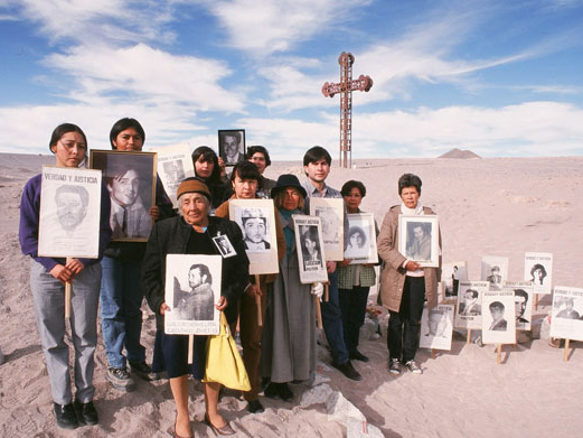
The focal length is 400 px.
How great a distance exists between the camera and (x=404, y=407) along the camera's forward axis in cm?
455

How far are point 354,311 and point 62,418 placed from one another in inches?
131

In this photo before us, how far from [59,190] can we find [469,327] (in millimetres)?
5312

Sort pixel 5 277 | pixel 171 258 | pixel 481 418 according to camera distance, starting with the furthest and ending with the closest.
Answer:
pixel 5 277
pixel 481 418
pixel 171 258

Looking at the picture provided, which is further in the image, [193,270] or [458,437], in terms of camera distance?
[458,437]

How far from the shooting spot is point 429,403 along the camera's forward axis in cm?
464

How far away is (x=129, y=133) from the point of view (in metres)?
3.89

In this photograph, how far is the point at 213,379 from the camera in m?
3.22

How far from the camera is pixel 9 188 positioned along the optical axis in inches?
792

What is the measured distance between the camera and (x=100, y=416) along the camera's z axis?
3640 mm

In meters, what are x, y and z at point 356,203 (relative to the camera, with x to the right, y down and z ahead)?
(0.81, -0.19, 5.02)

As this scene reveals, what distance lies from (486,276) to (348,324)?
2.88 meters

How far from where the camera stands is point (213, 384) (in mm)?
3518

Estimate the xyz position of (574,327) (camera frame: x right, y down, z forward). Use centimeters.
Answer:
(380, 146, 540)

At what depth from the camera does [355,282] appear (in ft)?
16.3

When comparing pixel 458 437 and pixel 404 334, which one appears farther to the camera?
pixel 404 334

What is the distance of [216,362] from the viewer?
10.5 feet

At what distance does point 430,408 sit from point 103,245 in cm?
386

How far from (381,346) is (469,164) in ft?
120

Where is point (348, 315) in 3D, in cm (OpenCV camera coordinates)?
(74, 125, 525)

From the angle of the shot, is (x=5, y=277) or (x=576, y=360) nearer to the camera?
(x=576, y=360)

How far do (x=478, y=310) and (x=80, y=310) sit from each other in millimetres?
5055

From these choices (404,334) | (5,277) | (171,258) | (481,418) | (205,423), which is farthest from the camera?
(5,277)
